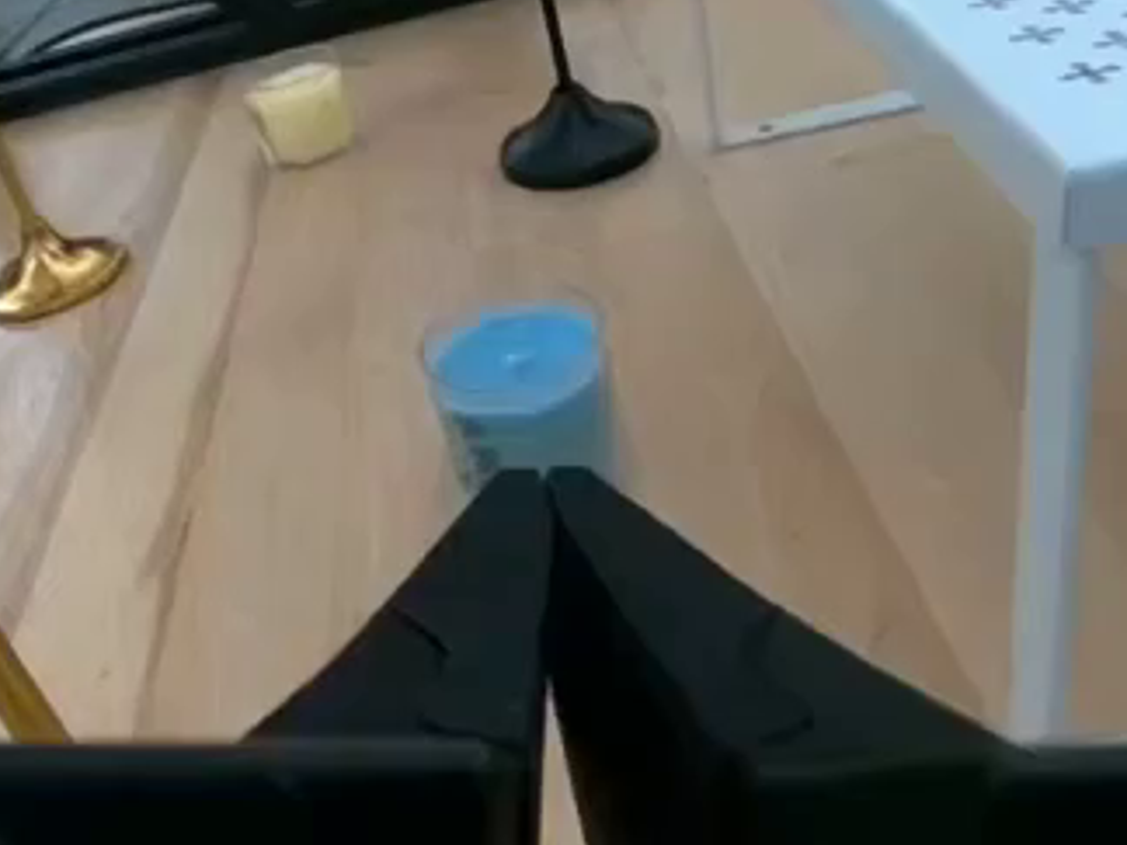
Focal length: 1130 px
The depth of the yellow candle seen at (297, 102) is 0.54 m.
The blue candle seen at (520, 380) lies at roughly 0.30 m from the camera.
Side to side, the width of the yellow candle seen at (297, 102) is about 0.04 m.
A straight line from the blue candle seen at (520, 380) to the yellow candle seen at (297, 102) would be 0.29 m long.
